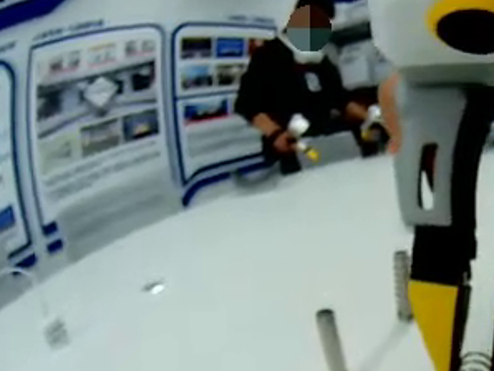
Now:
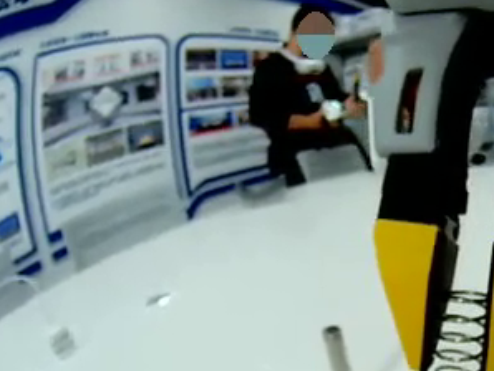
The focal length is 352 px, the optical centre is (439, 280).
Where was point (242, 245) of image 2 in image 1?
[236, 232]
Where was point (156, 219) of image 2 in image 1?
[151, 208]
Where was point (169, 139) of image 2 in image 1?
[164, 128]
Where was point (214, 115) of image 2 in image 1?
[209, 103]
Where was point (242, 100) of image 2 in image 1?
[238, 87]
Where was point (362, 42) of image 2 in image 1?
[357, 29]
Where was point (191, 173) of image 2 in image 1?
[186, 161]
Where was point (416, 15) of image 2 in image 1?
moved
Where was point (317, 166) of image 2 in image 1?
[312, 153]
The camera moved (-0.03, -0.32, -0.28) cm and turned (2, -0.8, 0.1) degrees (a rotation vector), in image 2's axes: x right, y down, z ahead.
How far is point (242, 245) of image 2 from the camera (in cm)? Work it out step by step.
In image 1: (236, 232)
Lens distortion: too large to triangulate
Depth by eye: about 57.6 cm
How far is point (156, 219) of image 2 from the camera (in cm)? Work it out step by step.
In image 1: (151, 208)
Lens distortion: too large to triangulate
Depth by eye: about 83.6 cm
